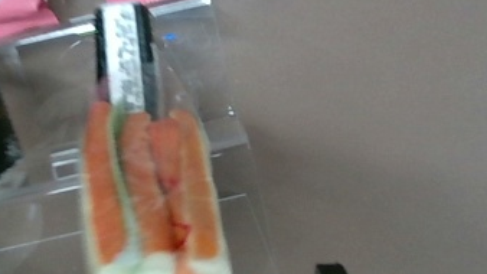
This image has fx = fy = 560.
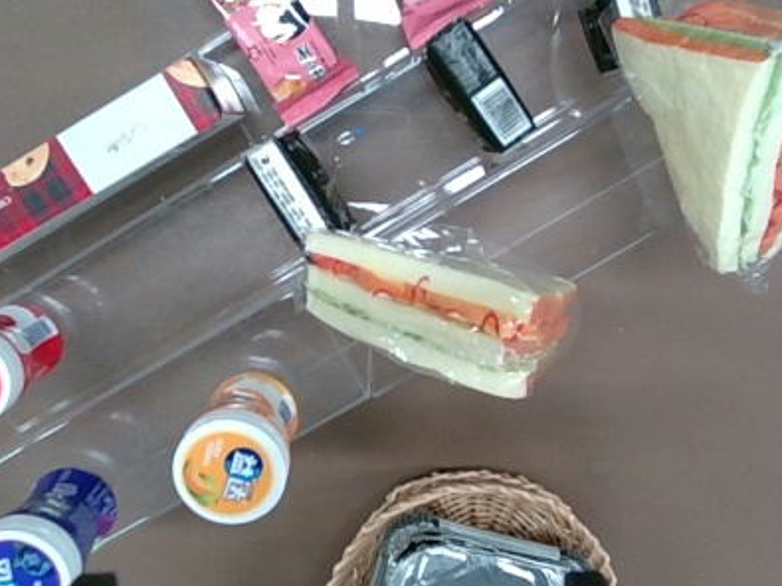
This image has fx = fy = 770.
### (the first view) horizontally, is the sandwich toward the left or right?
Left

